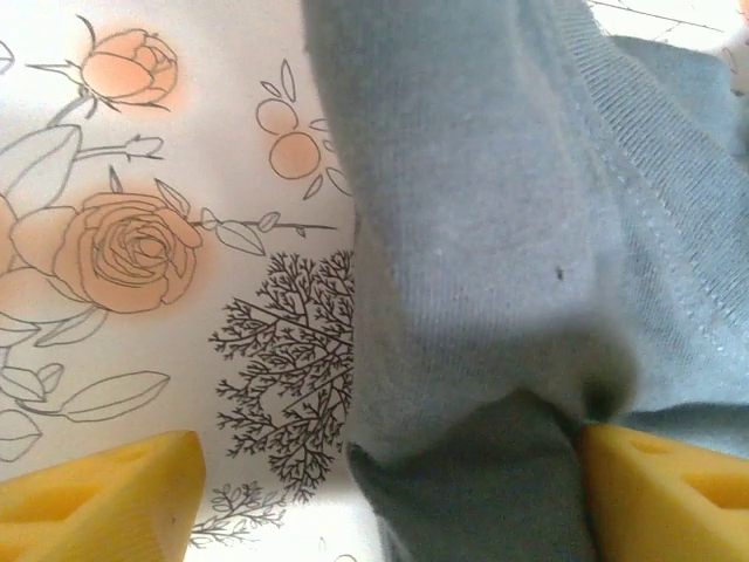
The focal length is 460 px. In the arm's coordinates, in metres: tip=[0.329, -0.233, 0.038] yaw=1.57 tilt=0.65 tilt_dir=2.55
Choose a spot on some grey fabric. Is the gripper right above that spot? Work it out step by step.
Grey fabric: at (516, 281)
Going straight down, the gripper lands at: (387, 448)
Offset right in the picture: about 0.012 m
Offset up in the picture: about 0.032 m
Picture right, in the arm's axes = (cos(yaw), sin(yaw)) = (cos(1.57), sin(1.57)) = (0.001, 1.000)
Picture up, in the arm's axes = (-sin(yaw), cos(yaw)) = (-1.000, 0.001)
Move = offset right * picture right + offset up * picture up = 0.012 * (0.001, 1.000) + 0.032 * (-1.000, 0.001) = (-0.032, 0.012) m
Target = tip + move = (0.329, -0.233) + (-0.032, 0.012) = (0.297, -0.221) m
Length of the move = sqrt((-0.032)^2 + 0.012^2) = 0.034 m
Lined up (within 0.02 m)? 0.034 >= 0.02, so no
